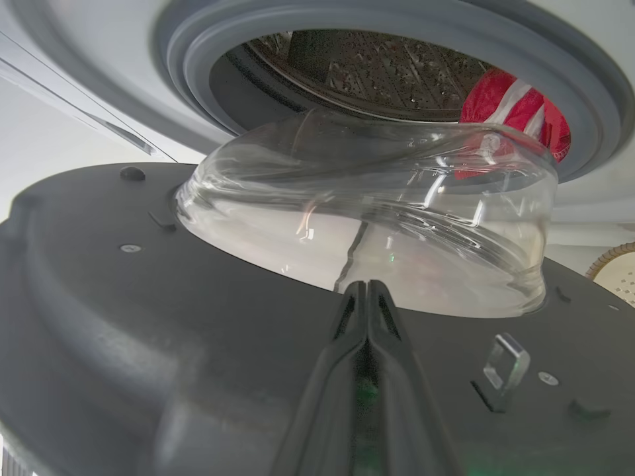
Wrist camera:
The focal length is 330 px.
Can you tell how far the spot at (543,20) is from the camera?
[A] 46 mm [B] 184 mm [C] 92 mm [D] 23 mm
[C]
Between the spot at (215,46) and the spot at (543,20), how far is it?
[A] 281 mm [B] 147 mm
[B]
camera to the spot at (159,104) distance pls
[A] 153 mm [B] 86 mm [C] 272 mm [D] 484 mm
[C]
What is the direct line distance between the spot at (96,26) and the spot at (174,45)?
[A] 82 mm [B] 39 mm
[B]
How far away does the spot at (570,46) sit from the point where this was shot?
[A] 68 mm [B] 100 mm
[B]
